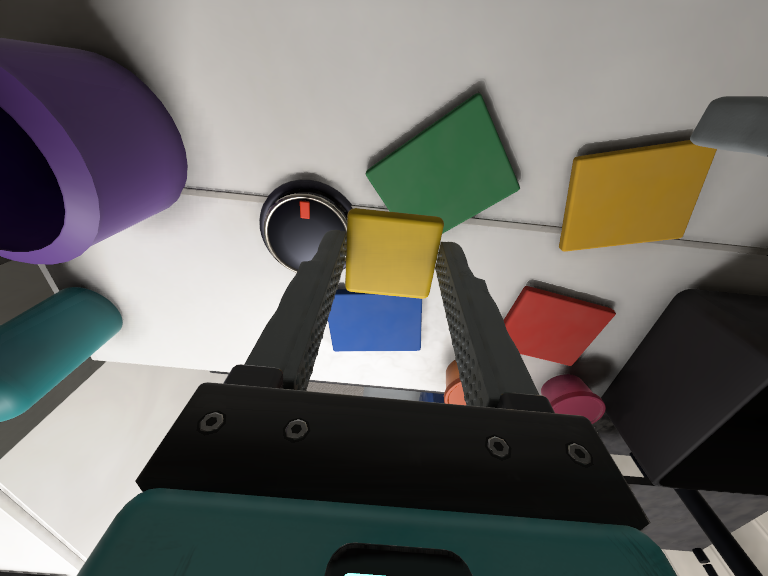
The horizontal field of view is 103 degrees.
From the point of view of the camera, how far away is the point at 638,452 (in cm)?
49.0

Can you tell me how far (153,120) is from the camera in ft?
1.07

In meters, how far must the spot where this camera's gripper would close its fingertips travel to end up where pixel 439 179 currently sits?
0.24

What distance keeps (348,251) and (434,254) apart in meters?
0.05

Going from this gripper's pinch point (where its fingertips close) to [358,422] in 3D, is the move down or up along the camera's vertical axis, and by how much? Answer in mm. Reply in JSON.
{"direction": "down", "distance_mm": 46}

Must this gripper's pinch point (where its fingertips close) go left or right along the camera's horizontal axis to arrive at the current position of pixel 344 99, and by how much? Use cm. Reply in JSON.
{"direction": "left", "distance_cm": 4.8}

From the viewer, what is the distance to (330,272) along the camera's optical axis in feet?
0.41

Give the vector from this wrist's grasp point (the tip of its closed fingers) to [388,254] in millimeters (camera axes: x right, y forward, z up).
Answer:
(-2, -3, -3)

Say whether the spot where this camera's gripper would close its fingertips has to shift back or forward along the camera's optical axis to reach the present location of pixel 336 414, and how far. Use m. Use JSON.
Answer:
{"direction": "back", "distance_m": 0.108}

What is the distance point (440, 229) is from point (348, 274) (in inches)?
2.20

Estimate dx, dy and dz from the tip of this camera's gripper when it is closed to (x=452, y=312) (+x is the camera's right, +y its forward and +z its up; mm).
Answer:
(23, -43, -30)

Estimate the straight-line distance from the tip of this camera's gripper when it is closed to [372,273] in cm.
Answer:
1.7

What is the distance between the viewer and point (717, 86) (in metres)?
0.32

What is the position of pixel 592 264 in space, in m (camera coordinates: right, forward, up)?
(0.297, 0.437, 0.033)

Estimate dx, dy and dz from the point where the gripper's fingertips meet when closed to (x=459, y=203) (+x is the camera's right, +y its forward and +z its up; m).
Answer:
(0.089, 0.215, 0.085)

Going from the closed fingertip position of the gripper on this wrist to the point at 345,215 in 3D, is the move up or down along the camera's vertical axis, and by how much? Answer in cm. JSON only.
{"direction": "up", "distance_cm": 7.6}

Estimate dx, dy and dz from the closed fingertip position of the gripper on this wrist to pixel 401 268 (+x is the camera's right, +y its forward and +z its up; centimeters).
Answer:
(0.5, 0.2, -1.0)

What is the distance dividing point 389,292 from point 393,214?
0.150 feet

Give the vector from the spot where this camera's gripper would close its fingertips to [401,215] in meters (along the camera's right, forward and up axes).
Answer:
(0.004, -0.012, 0.016)

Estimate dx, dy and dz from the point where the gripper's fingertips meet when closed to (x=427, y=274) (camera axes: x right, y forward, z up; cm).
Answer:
(2.0, 0.3, -1.3)
